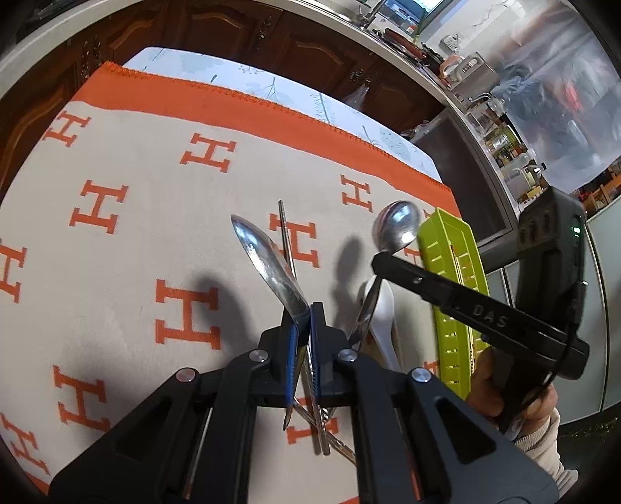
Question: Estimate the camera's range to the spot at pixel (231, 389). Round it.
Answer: 0.06 metres from the camera.

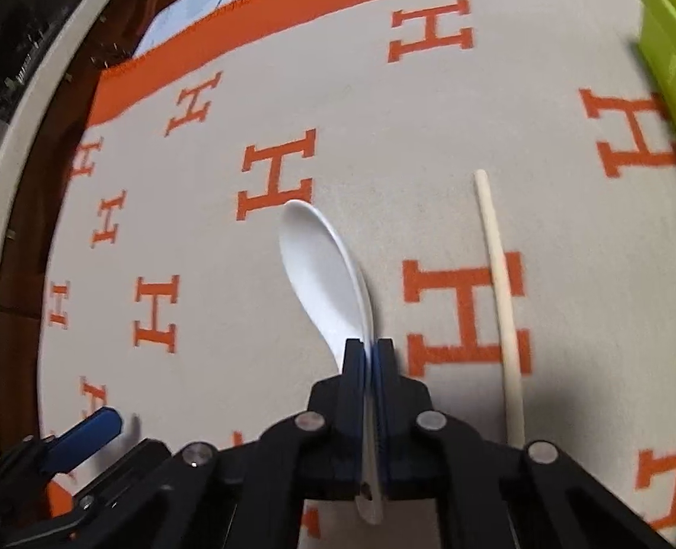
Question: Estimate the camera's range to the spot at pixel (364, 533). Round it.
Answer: 0.12 metres from the camera.

